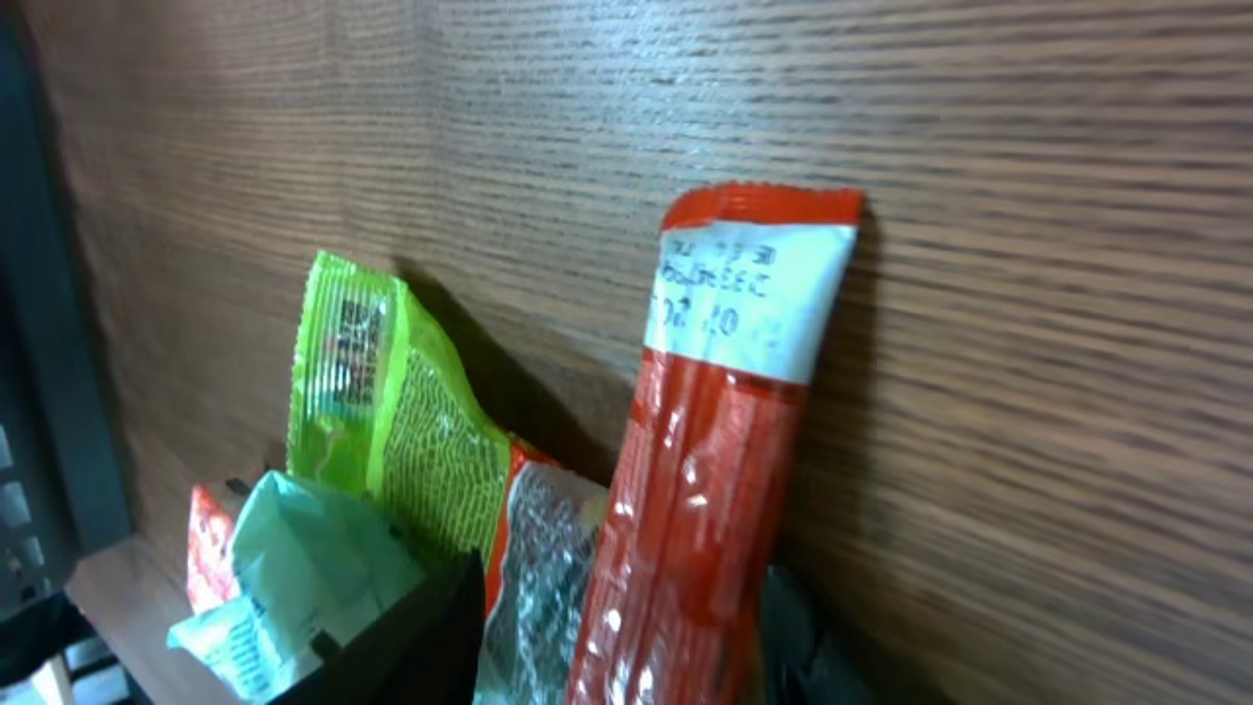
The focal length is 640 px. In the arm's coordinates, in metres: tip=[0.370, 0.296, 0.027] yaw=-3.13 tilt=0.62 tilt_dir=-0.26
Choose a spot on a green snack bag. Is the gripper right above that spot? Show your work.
Green snack bag: at (394, 437)
Spot straight below the gripper: (656, 550)
Gap right in the picture ≈ -0.084 m
Gap up in the picture ≈ -0.006 m (as if seen from straight overhead; perspective puts the point's pixel above the landing spot)
Picture right, in the arm's axes = (cos(yaw), sin(yaw)) = (cos(-3.13), sin(-3.13)) = (-1.000, -0.012)
Picture up, in the arm's axes = (-sin(yaw), cos(yaw)) = (0.012, -1.000)
Move = gap right × picture right + gap up × picture up = -0.084 × (-1.000, -0.012) + (-0.006) × (0.012, -1.000) = (0.084, 0.007) m
Target = tip + move = (0.370, 0.296) + (0.084, 0.007) = (0.454, 0.303) m
Distance to move = √(0.084² + 0.007²) = 0.084 m
Lined up (within 0.02 m)? 0.084 ≥ 0.02, so no
